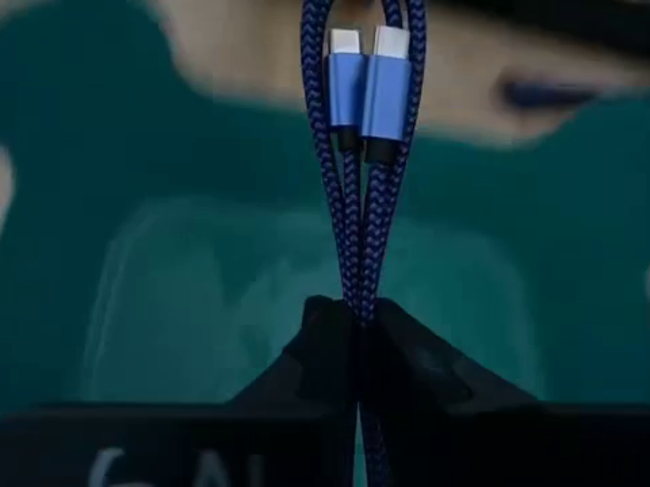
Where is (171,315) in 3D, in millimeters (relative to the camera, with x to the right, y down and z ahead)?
(-72, 34, 205)

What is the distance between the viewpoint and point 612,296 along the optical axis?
0.715ft

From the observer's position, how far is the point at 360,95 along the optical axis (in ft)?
0.31

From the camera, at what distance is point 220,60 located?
28.2 centimetres

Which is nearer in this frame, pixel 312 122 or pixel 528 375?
pixel 312 122

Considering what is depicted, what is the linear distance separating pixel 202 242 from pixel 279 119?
0.08m

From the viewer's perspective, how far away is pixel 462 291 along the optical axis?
245 millimetres

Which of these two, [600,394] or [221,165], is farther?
[600,394]

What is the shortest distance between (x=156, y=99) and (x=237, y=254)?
0.291 feet

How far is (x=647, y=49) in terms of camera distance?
0.40m

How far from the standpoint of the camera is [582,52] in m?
0.37

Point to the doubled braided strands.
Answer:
(354, 276)

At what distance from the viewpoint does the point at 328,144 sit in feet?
0.32

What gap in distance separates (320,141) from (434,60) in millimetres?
270

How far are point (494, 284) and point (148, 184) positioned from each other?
0.19 m

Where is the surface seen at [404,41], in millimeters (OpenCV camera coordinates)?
(17, -44, 94)

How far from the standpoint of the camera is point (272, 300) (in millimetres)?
218

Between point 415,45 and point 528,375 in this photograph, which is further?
point 528,375

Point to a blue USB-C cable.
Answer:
(362, 150)
